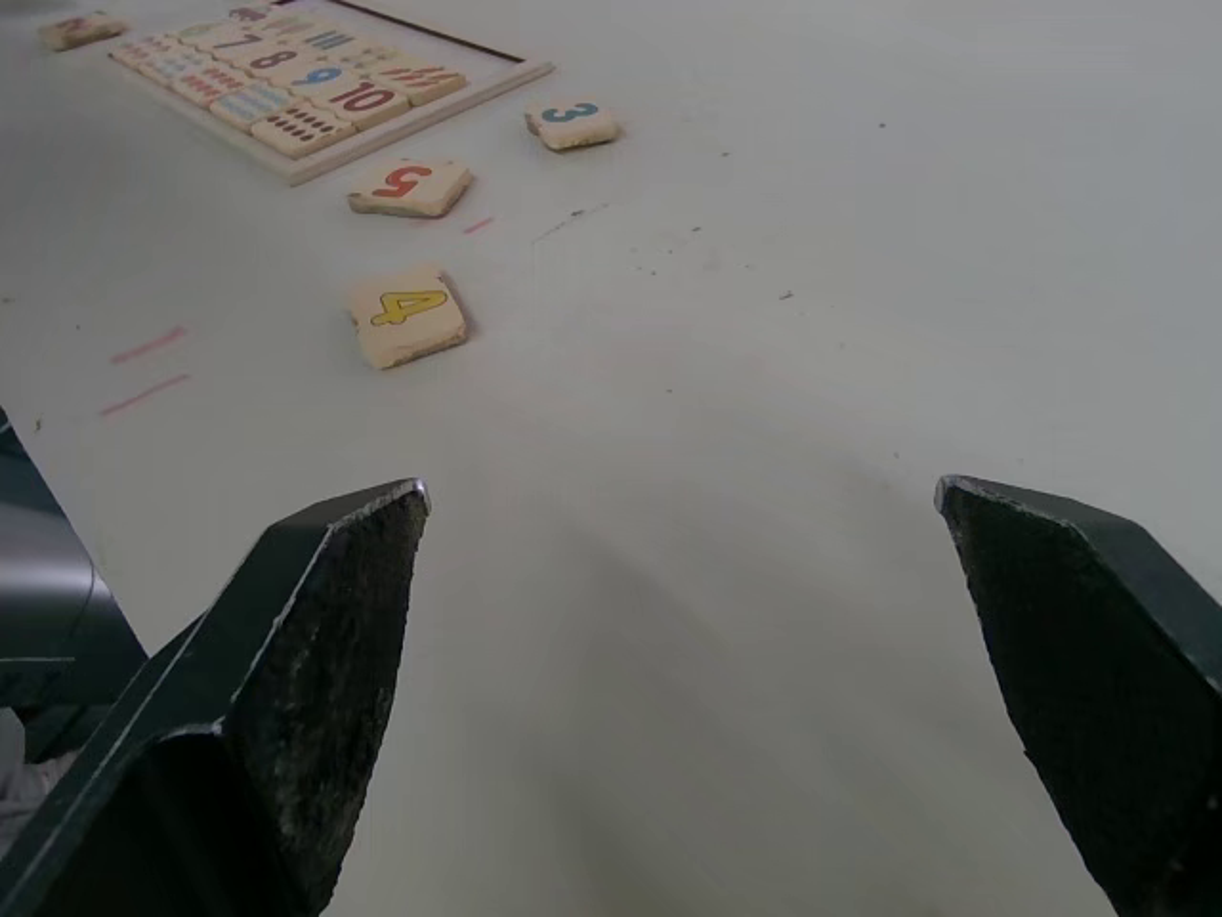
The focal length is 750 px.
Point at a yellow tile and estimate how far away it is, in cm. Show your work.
Pixel: (569, 123)
Edges: (532, 130), (611, 116)
Apparent size = √((611 − 532)² + (130 − 116)²) = 80 px
True size ≈ 2.9 cm
Distance = focal length × true size ÷ apparent size = 750 × 2.9 ÷ 80 = 27.2 cm
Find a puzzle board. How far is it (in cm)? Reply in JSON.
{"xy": [308, 85], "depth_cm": 30.9}
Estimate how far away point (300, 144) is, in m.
0.270
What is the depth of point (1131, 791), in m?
0.065
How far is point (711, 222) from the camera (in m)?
0.223
